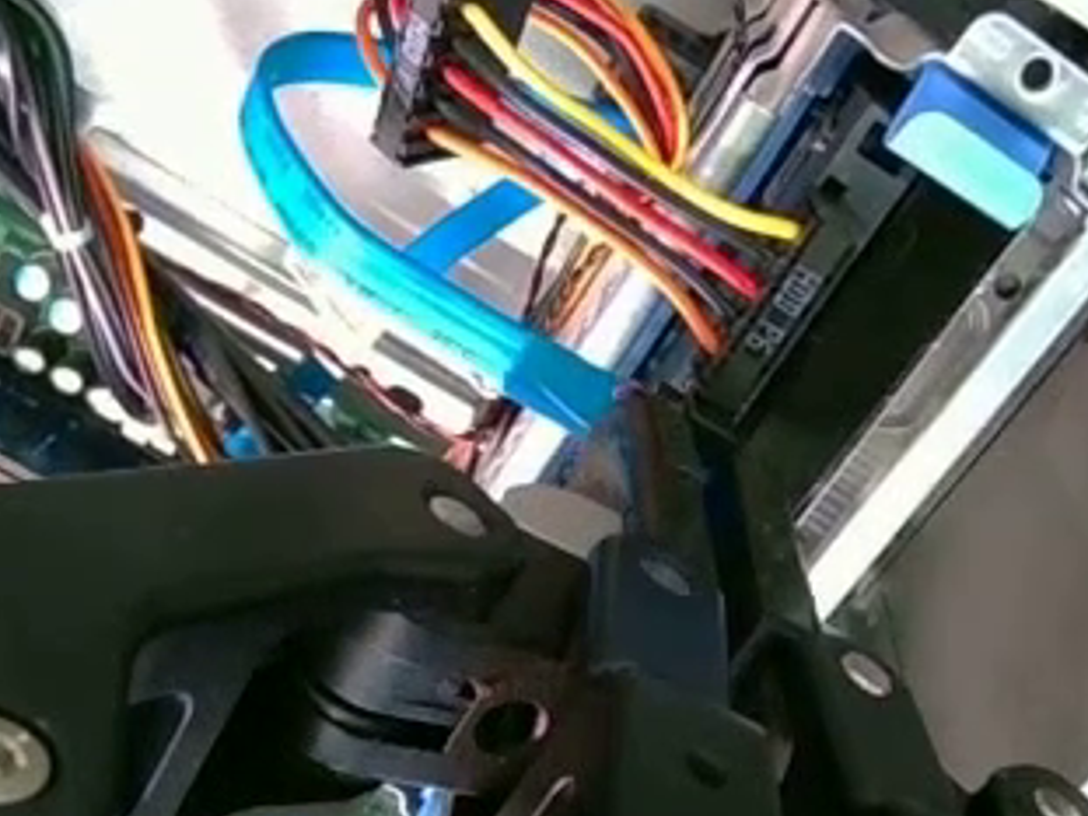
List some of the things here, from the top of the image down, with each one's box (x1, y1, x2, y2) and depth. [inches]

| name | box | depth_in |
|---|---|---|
| blue flat cable | [241, 32, 616, 431] | 6.5 |
| blue plastic latch | [885, 63, 1053, 228] | 5.4 |
| blue flat cable | [406, 182, 539, 273] | 9.8 |

